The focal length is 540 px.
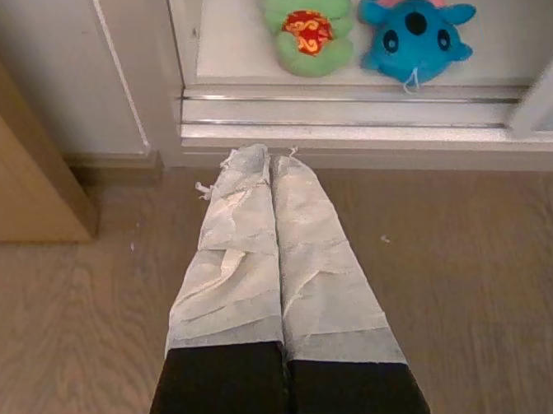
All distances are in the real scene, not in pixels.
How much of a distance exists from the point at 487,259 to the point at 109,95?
562 mm

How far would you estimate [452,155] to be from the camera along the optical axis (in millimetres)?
817

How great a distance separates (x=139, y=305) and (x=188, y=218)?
145mm

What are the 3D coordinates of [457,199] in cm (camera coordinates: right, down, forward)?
(26.3, -1.2, 82.2)

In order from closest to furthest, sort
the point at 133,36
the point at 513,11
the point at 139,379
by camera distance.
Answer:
the point at 133,36, the point at 139,379, the point at 513,11

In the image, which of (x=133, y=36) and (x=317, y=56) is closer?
(x=133, y=36)

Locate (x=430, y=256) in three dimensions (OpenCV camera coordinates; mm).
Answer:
(213, 69, 784)

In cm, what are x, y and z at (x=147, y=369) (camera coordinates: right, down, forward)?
(-17.4, 21.5, 69.8)

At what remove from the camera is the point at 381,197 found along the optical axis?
0.82 meters

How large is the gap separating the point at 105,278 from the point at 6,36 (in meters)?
0.37

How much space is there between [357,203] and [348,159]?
0.07m

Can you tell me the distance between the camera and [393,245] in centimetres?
78.8

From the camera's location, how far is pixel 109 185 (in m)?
0.80

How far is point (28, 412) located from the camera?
66.8 cm

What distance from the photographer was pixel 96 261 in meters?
0.75

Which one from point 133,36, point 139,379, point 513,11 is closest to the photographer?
point 133,36

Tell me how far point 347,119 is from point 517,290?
32.9 cm

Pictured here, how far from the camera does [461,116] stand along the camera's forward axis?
0.80 m

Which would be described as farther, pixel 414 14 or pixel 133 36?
pixel 414 14

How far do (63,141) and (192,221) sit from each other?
21.7cm

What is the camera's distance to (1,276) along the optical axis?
733 mm

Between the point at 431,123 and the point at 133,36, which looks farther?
the point at 431,123

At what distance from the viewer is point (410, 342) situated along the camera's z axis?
0.73m
